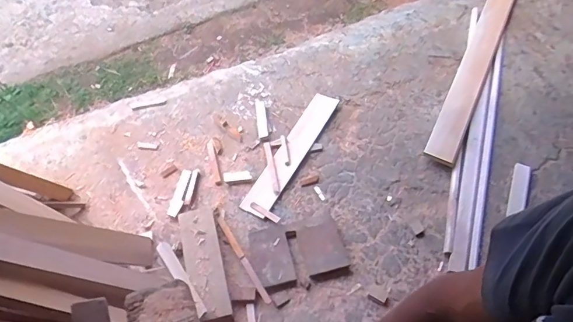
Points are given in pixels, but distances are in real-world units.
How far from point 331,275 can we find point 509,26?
143.2 centimetres

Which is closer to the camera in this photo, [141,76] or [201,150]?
[201,150]

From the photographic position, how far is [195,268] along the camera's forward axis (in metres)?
1.40

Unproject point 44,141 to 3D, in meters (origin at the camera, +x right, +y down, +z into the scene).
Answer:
(-0.994, -0.080, 1.764)

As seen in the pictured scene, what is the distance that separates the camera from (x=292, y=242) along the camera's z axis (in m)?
1.49

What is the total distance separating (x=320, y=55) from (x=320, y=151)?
511 millimetres

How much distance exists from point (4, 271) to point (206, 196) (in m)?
0.81

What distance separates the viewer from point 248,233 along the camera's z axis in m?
1.51

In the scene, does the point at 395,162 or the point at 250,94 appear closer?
the point at 395,162

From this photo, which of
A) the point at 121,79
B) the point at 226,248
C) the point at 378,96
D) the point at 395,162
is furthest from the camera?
the point at 121,79

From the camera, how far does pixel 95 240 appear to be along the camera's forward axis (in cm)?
131.3

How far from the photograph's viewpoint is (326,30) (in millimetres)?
2119

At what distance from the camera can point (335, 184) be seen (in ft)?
5.33

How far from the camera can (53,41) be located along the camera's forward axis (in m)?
2.18

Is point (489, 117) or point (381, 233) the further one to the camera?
point (489, 117)

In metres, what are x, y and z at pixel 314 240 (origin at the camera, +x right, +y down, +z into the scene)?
(0.098, 0.276, 1.492)

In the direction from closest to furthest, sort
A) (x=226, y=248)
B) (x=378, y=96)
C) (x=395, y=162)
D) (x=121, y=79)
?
(x=226, y=248) < (x=395, y=162) < (x=378, y=96) < (x=121, y=79)

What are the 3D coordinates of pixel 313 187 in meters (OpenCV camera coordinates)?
(0.102, 0.100, 1.623)

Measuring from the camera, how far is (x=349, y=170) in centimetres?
164.6

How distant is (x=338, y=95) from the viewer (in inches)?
72.81

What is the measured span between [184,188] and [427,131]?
990 mm

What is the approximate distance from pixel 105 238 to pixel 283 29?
4.432 ft

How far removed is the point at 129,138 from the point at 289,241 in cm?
78.3
